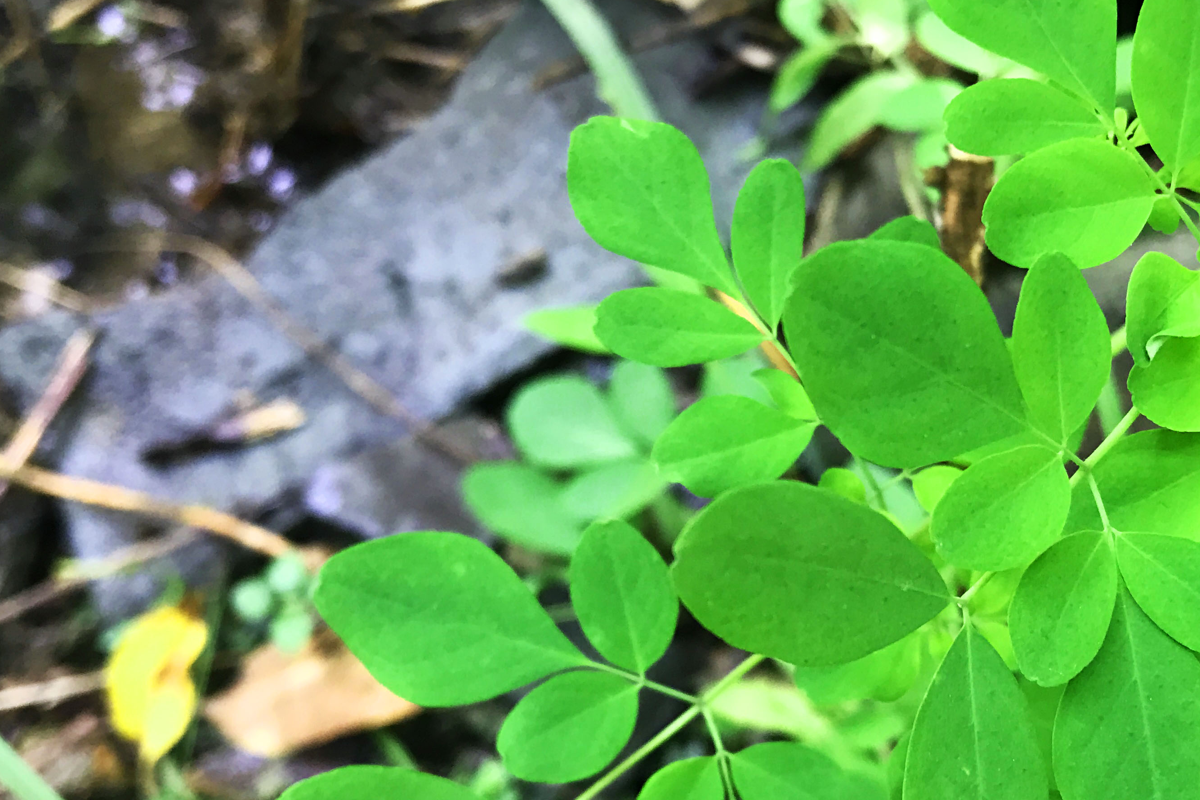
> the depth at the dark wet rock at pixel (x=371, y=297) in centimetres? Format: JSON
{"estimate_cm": 15.4}
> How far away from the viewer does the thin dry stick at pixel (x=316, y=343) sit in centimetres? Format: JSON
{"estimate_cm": 15.5}
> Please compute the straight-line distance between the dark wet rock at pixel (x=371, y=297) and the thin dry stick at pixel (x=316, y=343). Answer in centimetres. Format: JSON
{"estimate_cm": 0.9}
